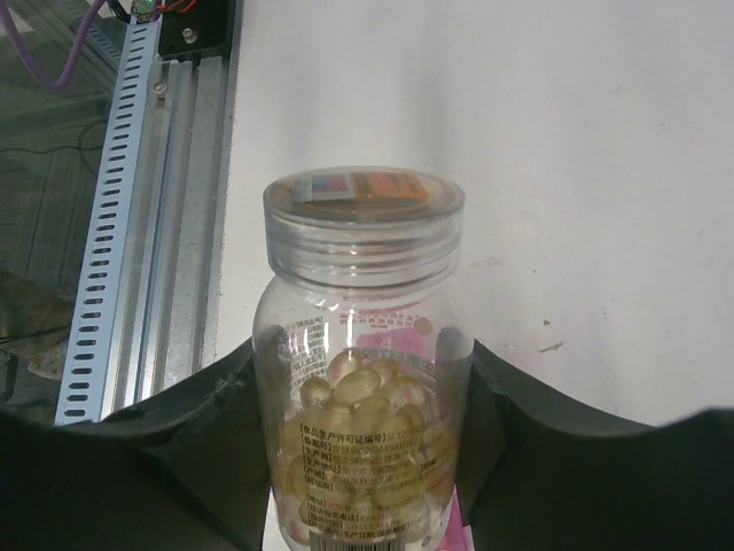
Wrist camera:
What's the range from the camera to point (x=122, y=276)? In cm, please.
36.0cm
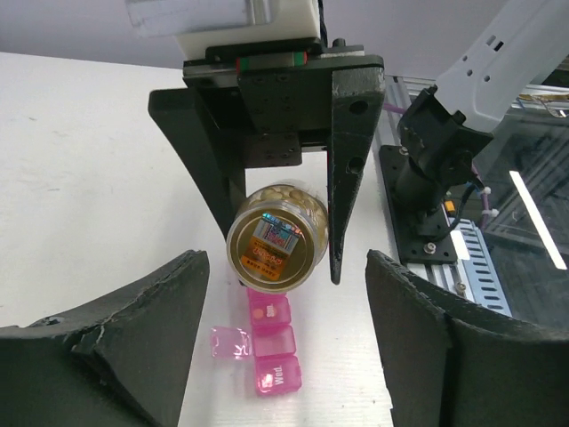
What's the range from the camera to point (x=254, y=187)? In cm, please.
45.2cm
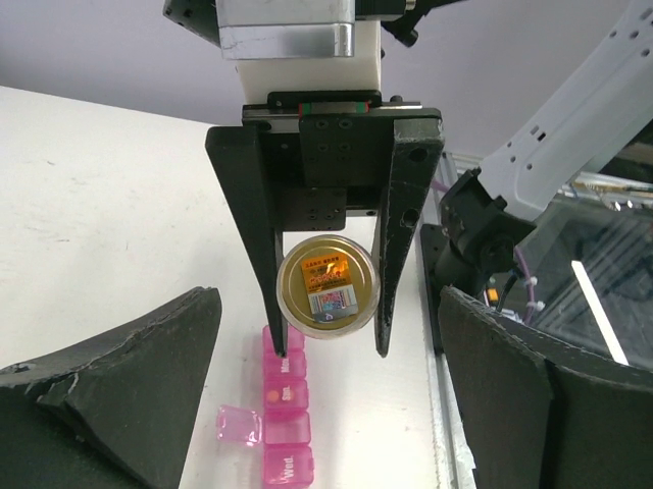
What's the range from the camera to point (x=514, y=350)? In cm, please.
8.7cm
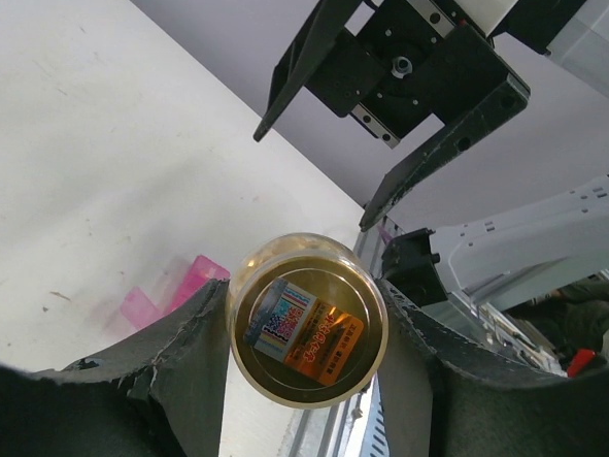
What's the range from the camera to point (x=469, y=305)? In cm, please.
77.7cm
